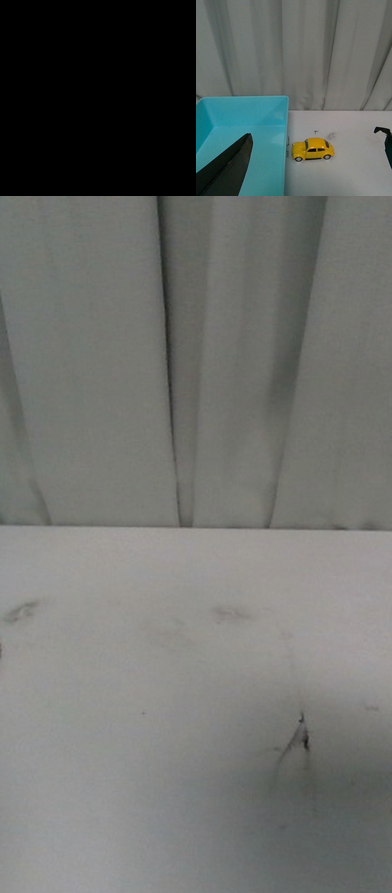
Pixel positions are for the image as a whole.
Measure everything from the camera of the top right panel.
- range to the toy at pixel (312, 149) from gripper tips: 30 cm.
